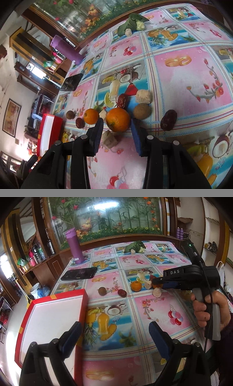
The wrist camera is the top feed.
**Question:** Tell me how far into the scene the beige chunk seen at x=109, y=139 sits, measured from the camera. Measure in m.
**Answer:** 0.115 m.

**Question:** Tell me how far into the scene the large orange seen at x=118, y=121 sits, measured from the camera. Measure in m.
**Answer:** 0.113 m.

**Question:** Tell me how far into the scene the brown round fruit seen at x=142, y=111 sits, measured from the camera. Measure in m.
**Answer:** 0.113 m.

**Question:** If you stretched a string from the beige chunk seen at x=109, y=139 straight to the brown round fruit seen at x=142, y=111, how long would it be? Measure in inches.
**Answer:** 2.3 in.

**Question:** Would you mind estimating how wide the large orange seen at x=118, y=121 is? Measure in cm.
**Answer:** 3.3 cm.

